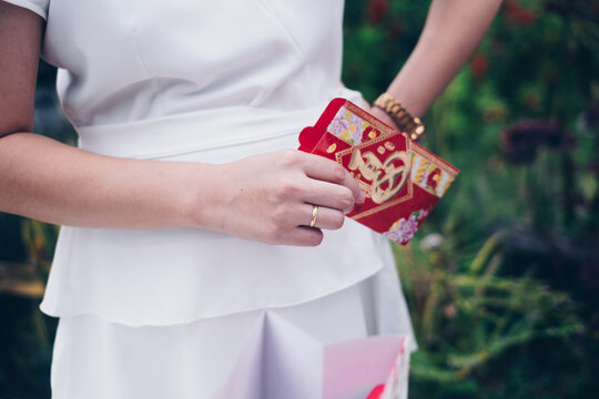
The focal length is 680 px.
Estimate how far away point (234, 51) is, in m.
0.56
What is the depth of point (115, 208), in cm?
54.7
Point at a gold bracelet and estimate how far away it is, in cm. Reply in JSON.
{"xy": [400, 116], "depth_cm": 71.5}
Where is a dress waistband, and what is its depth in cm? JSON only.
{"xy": [198, 130], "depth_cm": 57.9}
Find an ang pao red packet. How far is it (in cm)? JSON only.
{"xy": [381, 169], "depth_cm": 56.3}
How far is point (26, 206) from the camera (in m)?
0.56
